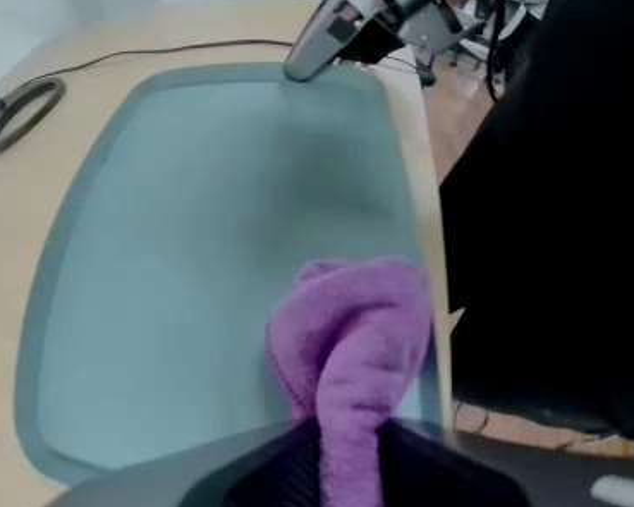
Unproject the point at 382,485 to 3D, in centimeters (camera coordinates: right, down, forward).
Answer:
(2.7, 9.7, 8.0)

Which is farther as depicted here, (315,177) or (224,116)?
(224,116)

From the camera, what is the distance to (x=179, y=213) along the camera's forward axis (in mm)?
157

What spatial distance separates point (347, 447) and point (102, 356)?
0.138 m

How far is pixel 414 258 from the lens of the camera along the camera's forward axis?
0.490ft

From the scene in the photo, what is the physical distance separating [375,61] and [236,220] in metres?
0.219

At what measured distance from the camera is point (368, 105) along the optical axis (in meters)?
0.221

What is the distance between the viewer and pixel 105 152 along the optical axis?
182mm

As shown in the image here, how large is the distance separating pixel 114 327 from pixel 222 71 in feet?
0.799

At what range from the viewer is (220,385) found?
111mm

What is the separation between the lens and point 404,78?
0.260m

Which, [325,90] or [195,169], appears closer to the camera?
[195,169]

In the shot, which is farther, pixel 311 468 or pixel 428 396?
pixel 428 396

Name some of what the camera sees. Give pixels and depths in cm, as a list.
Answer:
- cloth [354, 372]: 10.2 cm
- tray [200, 234]: 15.0 cm

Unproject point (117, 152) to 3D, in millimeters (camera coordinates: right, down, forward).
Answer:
(-165, -89, 184)

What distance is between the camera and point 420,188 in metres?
0.179

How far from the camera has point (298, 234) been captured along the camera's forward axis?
6.02 inches

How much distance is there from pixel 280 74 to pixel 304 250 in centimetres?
19.3
